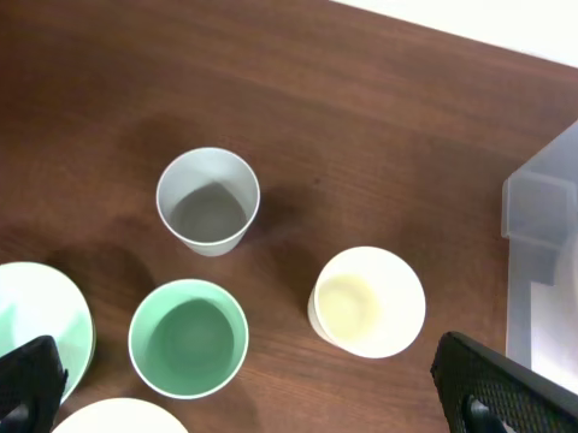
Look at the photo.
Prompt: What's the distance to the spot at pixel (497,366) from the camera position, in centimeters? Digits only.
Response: 7.8

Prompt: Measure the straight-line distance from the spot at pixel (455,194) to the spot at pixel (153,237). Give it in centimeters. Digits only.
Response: 30.3

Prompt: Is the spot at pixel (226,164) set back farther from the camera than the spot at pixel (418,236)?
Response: no

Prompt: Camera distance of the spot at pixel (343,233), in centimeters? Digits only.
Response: 38.2

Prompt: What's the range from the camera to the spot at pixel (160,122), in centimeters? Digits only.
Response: 39.6

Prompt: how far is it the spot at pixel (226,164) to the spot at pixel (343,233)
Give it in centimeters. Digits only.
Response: 13.8

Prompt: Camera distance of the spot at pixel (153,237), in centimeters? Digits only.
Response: 35.4

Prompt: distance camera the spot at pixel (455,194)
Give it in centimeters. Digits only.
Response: 41.3

